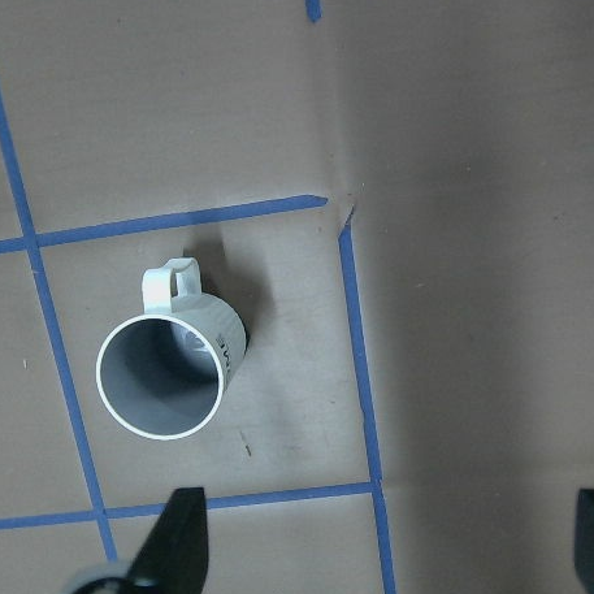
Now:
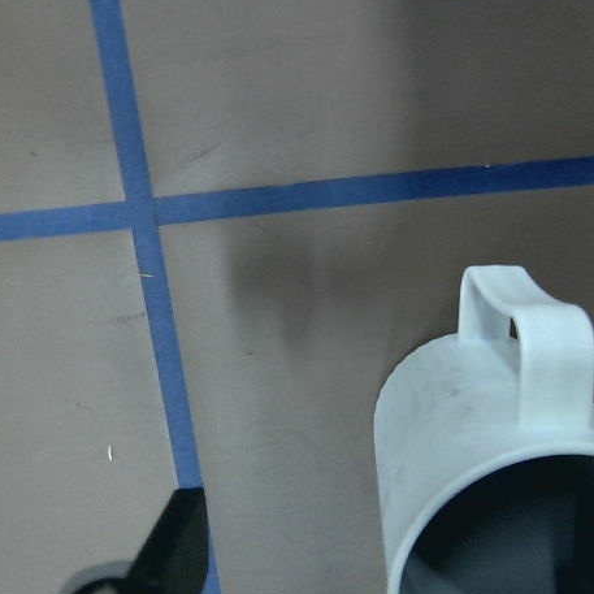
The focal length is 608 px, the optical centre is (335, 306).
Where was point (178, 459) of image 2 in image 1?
[59, 366]
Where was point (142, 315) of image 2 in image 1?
[35, 291]
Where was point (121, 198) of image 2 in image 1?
[21, 235]
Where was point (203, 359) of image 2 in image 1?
[66, 312]
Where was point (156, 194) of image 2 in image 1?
[37, 232]
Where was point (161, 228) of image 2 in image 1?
[41, 248]
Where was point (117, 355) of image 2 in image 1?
[25, 312]
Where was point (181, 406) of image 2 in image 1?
[58, 337]
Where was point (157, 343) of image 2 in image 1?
[44, 305]
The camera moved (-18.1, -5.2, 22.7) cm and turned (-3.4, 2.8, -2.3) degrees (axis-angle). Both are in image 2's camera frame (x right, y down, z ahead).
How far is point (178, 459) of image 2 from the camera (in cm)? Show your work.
In image 1: (59, 366)
Lens distortion: small
With the camera's turn undone = (59, 366) rotated by (3.4, -2.8, 2.3) degrees = (22, 319)
Parallax in x = 22 - 178 = -156 px
Pixels from centre = 22 - 335 = -313 px
Depth = (focal length × move right - pixels from centre × move ahead) / parallax = (608 × (-18.1) - (-313) × 22.7) / (-156) = (-11004.8 - (-7105.1)) / (-156) = -3899.7 / (-156) = 25.0 cm
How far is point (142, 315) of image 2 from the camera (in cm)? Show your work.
In image 1: (35, 291)
Lens distortion: small
With the camera's turn undone = (35, 291) rotated by (3.4, -2.8, 2.3) degrees = (-3, 241)
Parallax in x = -3 - 142 = -145 px
Pixels from centre = -3 - 335 = -338 px
Depth = (focal length × move right - pixels from centre × move ahead) / parallax = (608 × (-18.1) - (-338) × 22.7) / (-145) = (-11004.8 - (-7672.6)) / (-145) = -3332.2 / (-145) = 23.0 cm
